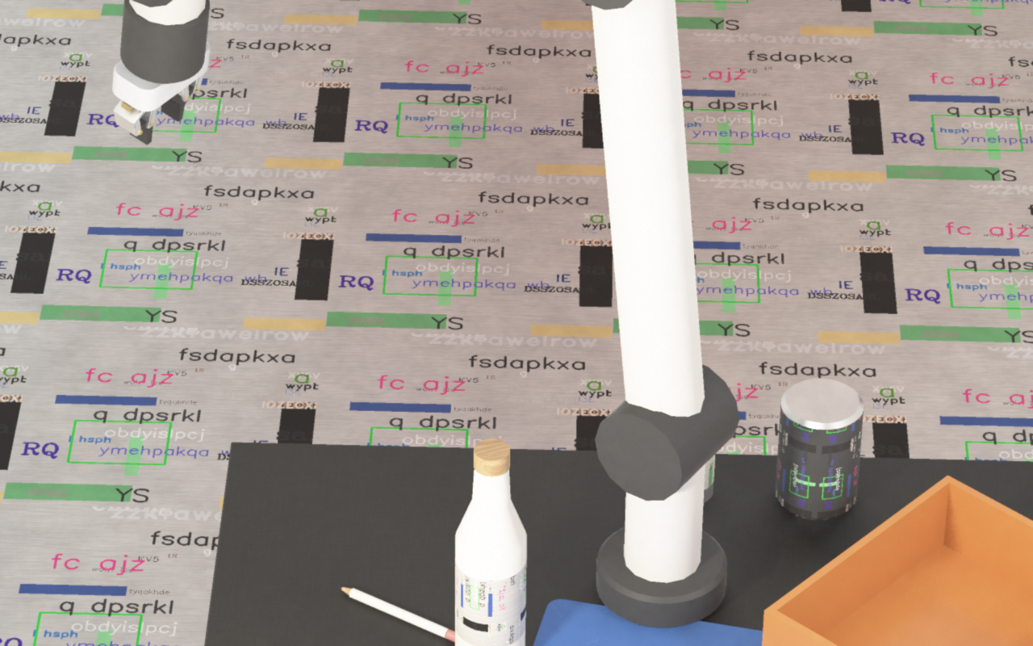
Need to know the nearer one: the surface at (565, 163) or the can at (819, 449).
the can at (819, 449)

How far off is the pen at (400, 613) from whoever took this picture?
Looks like 356 cm.

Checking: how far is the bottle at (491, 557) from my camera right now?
Close to 342 cm.

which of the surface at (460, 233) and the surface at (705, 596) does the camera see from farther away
the surface at (460, 233)

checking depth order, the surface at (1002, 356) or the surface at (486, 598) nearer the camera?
That's the surface at (486, 598).

